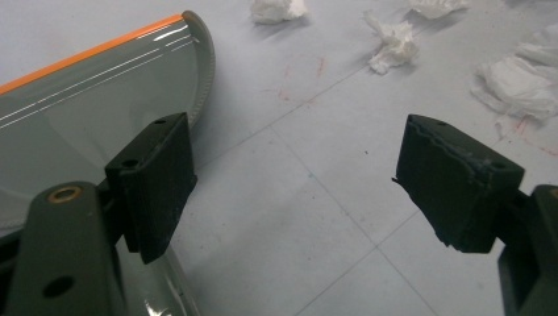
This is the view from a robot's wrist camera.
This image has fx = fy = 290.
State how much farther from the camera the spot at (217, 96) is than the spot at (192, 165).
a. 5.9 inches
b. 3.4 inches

b

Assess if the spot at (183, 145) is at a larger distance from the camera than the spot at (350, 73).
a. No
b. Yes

a

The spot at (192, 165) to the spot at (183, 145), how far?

0.4 inches

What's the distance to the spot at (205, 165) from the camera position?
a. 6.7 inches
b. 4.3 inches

a

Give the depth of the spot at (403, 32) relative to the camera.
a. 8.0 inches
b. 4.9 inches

a

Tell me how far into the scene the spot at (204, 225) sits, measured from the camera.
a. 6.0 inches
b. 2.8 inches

a

